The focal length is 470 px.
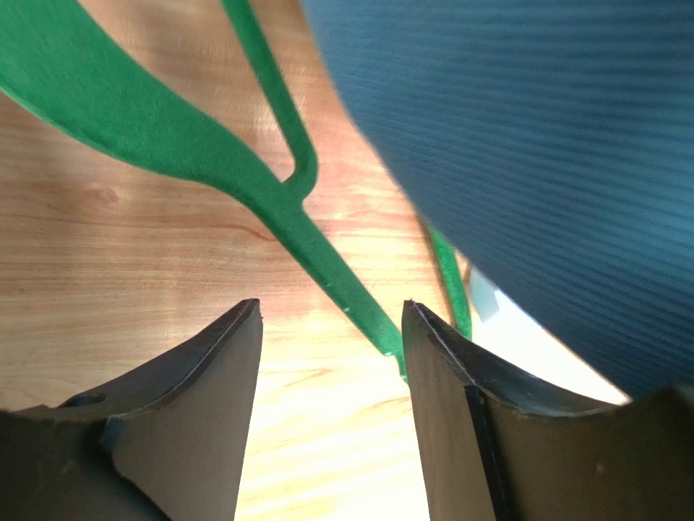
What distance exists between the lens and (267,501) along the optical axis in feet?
0.71

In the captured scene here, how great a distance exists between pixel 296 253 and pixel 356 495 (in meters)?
0.14

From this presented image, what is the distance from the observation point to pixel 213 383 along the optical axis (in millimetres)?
92

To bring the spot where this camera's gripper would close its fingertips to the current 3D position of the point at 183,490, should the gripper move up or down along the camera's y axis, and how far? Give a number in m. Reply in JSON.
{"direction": "down", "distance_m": 0.021}

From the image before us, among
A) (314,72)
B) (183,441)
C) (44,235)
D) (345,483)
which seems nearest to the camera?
(183,441)

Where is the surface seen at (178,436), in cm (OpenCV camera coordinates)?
(-2.6, 2.8, 7.2)

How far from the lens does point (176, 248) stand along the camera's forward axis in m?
0.16

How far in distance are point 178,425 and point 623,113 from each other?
3.23 inches

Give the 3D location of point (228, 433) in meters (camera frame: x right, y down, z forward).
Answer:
(-0.027, 0.039, 0.104)

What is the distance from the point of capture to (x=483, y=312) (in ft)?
0.76

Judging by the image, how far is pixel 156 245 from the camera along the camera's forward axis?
0.16 m

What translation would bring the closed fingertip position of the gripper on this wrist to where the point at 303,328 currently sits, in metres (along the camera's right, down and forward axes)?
(-0.013, 0.012, 0.048)

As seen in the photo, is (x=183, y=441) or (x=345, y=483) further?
(x=345, y=483)

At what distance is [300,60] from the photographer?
164mm

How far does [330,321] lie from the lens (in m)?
0.20

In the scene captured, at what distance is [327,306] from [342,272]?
0.02 m

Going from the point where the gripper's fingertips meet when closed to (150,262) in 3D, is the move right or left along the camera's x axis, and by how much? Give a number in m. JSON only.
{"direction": "left", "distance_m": 0.064}

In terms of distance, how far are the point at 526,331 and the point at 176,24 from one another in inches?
8.83

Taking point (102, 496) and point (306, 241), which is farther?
point (306, 241)

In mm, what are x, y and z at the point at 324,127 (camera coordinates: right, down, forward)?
(-9, -50, 175)

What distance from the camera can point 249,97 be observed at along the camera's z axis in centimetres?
15.9

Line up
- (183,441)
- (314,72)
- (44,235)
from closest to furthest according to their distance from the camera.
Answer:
(183,441)
(44,235)
(314,72)

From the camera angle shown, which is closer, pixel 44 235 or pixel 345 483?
pixel 44 235

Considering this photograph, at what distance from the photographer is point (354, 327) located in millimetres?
209

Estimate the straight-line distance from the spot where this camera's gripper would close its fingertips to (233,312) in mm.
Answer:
33

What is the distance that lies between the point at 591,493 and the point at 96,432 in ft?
0.17

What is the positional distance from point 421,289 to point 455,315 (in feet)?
0.09
